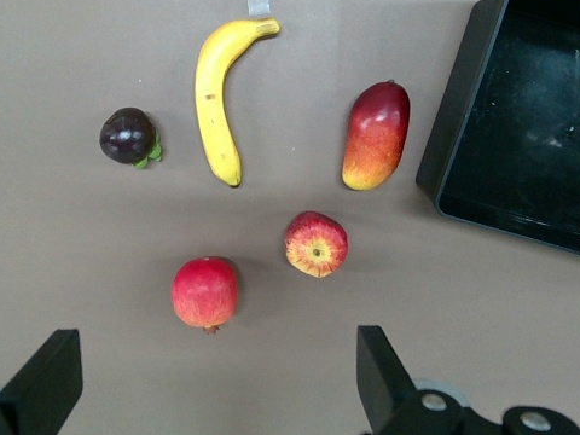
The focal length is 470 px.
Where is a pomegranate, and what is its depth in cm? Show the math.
Location: (206, 288)
Edge pixels: (204, 257), (204, 330)
Span in pixels = 330 - 257 = 73 px
Physical span: about 7.9 cm
Distance from the camera = focal length * physical span / span in pixels = 470 * 7.9 / 73 = 50.9 cm
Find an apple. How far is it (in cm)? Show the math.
Location: (315, 239)
Edge pixels: (286, 229), (344, 259)
Span in pixels = sqrt((344 - 286)^2 + (259 - 229)^2) = 65 px
Physical span: about 7.0 cm
Distance from the camera = focal length * physical span / span in pixels = 470 * 7.0 / 65 = 50.6 cm
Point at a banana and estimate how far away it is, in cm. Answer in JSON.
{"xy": [232, 38], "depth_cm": 49.4}
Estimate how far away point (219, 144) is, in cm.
51.1
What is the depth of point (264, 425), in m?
0.602
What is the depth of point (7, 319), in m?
0.593
